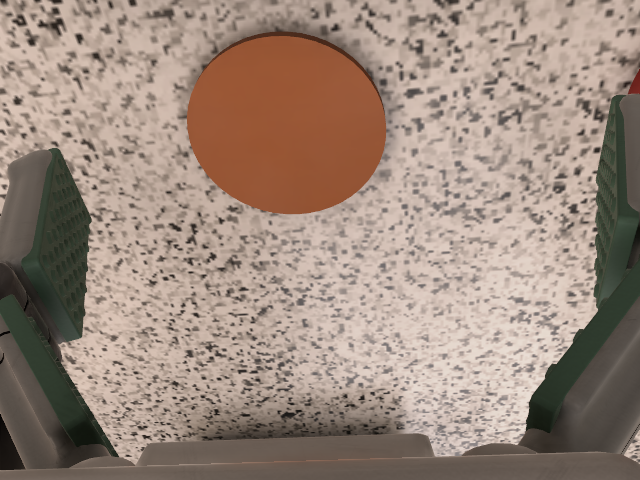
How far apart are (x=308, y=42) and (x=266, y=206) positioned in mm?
67

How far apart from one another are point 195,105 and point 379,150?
6.6cm

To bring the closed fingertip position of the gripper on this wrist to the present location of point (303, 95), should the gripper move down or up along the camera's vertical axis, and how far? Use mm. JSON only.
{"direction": "up", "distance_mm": 28}

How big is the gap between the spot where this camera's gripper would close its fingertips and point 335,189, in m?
0.066

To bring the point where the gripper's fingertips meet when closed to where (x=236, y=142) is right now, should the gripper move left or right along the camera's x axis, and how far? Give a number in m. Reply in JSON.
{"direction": "left", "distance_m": 0.032}

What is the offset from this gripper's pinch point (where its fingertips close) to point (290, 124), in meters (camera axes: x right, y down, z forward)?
(-0.012, -0.020, 0.049)

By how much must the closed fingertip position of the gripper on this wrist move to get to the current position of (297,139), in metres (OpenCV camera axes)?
(-0.010, -0.015, 0.053)

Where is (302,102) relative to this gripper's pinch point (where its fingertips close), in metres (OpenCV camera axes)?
(-0.008, -0.026, 0.044)

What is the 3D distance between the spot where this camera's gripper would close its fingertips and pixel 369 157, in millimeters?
59

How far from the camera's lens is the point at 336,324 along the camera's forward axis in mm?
275

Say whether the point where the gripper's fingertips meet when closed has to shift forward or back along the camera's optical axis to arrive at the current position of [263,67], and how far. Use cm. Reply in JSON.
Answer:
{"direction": "forward", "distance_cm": 3.6}

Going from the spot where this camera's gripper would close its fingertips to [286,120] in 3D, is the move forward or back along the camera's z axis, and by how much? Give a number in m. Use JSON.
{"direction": "forward", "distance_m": 0.048}

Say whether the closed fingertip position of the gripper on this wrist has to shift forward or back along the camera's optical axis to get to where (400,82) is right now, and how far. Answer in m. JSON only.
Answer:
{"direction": "forward", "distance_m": 0.042}

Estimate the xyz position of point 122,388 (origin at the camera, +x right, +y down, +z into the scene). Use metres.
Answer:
(-0.105, 0.079, 0.313)

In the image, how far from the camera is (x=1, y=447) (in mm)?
843

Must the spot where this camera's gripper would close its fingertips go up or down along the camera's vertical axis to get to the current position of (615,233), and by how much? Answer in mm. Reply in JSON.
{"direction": "down", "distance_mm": 19}

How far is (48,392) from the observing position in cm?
9.2

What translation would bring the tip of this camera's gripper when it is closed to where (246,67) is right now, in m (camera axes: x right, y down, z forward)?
(-0.026, -0.036, 0.037)

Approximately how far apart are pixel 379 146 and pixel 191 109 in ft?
0.219

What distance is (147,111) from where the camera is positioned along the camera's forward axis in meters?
0.210
